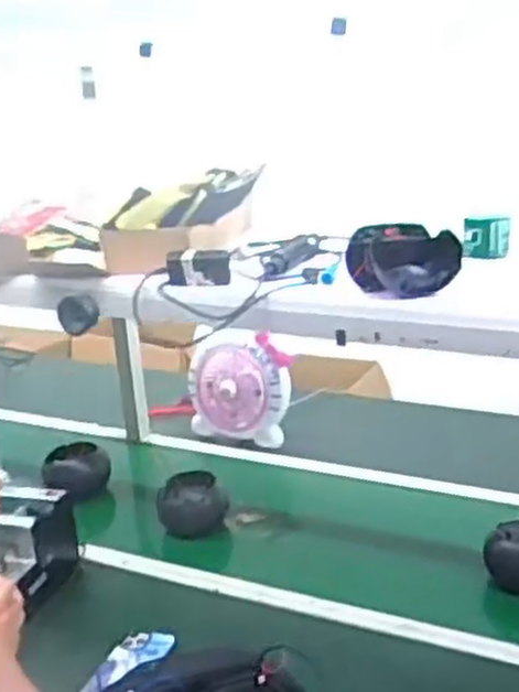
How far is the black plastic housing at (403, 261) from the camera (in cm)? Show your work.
Edge pixels: (345, 253), (461, 267)
Actual size ≈ 16.5 cm
Size in pixels = sqrt((461 - 345)^2 + (267 - 253)^2) = 117 px
Focal length ≈ 850 px
Distance = focal length * actual size / size in pixels = 850 * 16.5 / 117 = 119.9 cm
